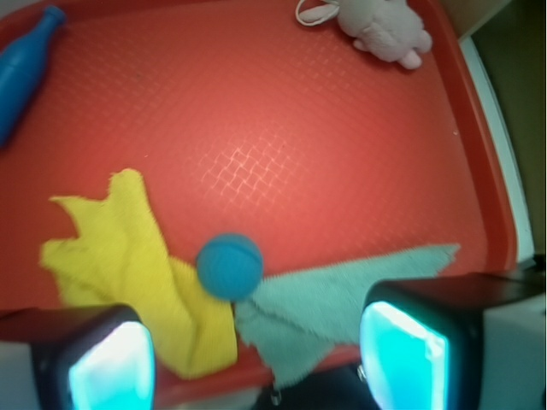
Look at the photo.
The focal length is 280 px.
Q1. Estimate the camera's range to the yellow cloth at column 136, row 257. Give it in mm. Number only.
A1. 180

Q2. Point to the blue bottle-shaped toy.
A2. column 24, row 73

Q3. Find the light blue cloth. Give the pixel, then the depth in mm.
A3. column 342, row 295, 196 mm

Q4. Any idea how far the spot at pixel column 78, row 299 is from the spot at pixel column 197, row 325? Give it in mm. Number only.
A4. 81

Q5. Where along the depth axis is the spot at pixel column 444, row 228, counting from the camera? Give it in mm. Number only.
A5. 223

